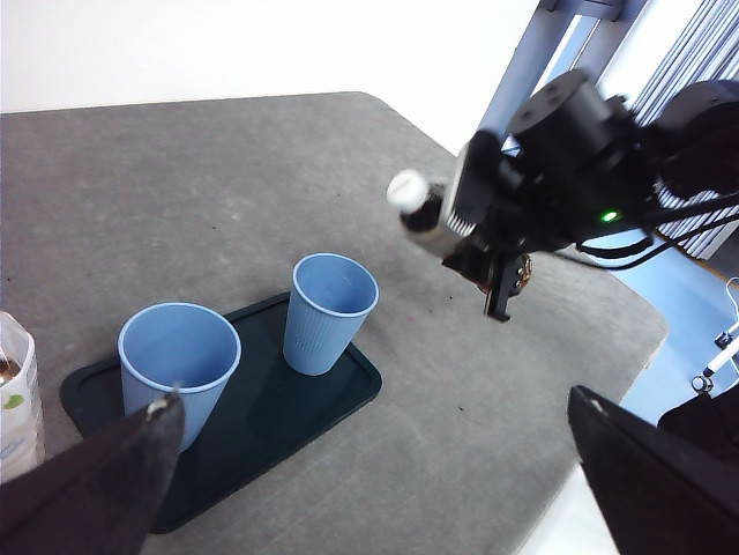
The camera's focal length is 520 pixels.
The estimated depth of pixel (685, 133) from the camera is 13.3 in.
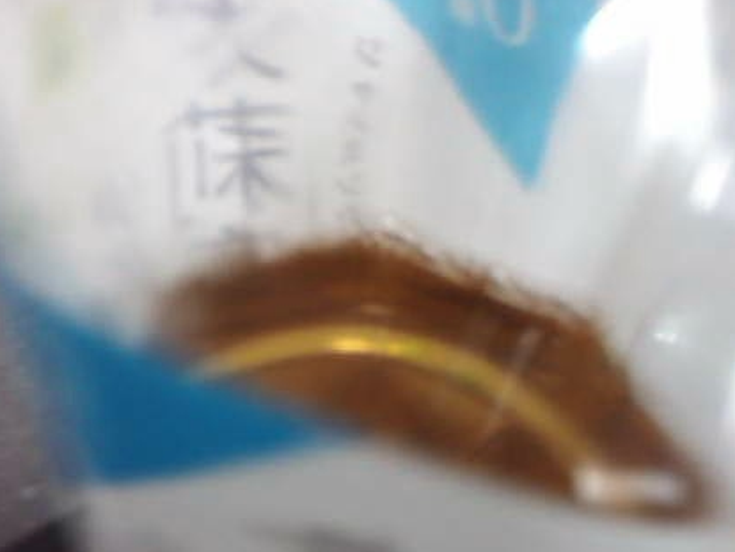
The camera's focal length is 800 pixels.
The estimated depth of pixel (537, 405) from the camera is 7.0 in.
